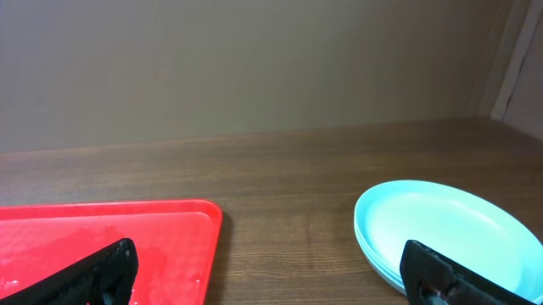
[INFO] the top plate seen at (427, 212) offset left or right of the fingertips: Right by 20.3 cm.
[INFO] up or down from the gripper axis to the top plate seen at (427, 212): Down.
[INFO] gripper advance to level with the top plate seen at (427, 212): 21.9 cm.
